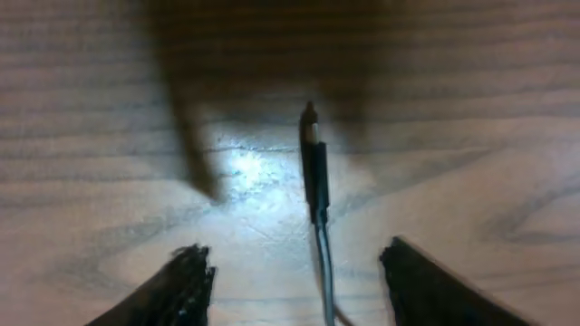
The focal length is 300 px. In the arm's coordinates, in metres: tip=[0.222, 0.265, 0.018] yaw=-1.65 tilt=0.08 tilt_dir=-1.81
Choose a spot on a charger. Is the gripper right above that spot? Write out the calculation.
Charger: at (315, 172)
Where the gripper would land: (281, 213)
Gap right in the image ≈ 0.012 m
Gap up in the image ≈ 0.020 m
Image right, in the arm's axes = (cos(yaw), sin(yaw)) = (cos(-1.65), sin(-1.65)) = (-0.079, -0.997)
Image up, in the arm's axes = (-sin(yaw), cos(yaw)) = (0.997, -0.079)
Move = gap right · image right + gap up · image up = 0.012 · (-0.079, -0.997) + 0.020 · (0.997, -0.079) = (0.019, -0.014) m
New position = tip + move = (0.222, 0.265) + (0.019, -0.014) = (0.241, 0.251) m
Length of the move = √(0.019² + (-0.014)²) = 0.024 m
Lined up (within 0.02 m)? 0.024 ≥ 0.02, so no
